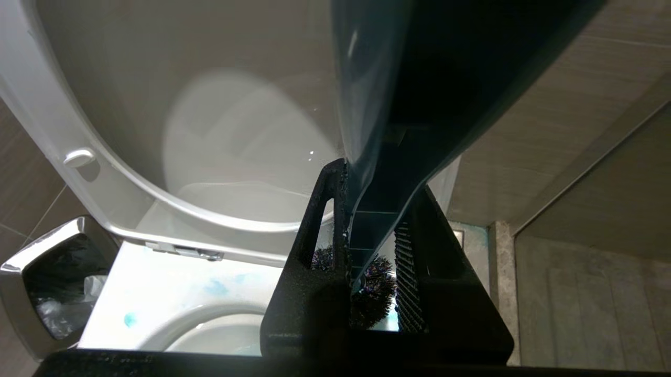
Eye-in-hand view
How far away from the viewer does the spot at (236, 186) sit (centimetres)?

Estimated at 34.8 centimetres.

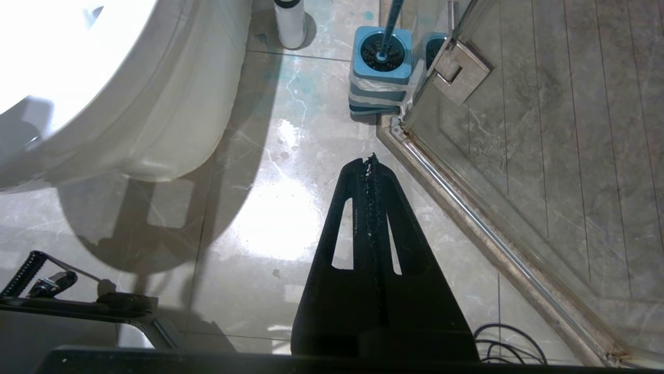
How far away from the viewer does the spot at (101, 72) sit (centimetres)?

Estimated at 28.8 centimetres.

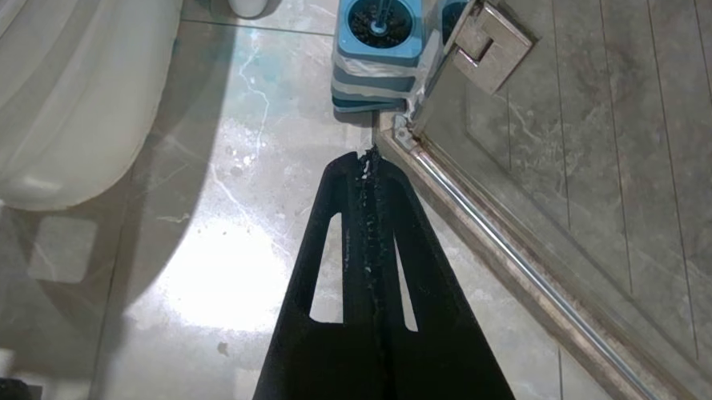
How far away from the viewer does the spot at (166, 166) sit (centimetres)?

Estimated at 70.4 centimetres.

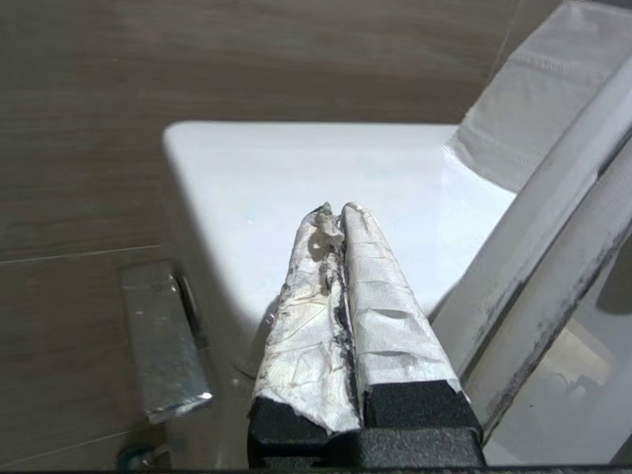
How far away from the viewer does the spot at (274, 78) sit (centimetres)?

Estimated at 38.0 centimetres.

